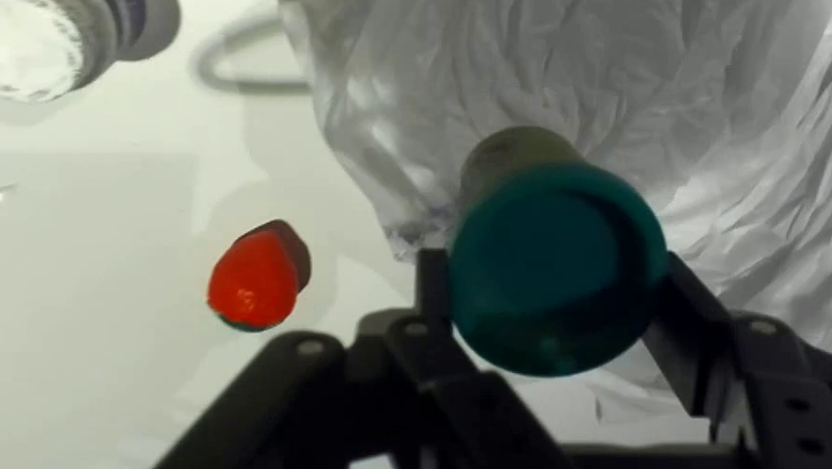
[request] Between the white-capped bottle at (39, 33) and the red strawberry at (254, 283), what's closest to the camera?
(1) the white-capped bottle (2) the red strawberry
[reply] 1
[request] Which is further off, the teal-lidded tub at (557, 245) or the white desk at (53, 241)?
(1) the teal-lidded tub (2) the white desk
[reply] 2
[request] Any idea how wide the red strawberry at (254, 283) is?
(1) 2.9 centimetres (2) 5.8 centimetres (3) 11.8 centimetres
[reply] 2
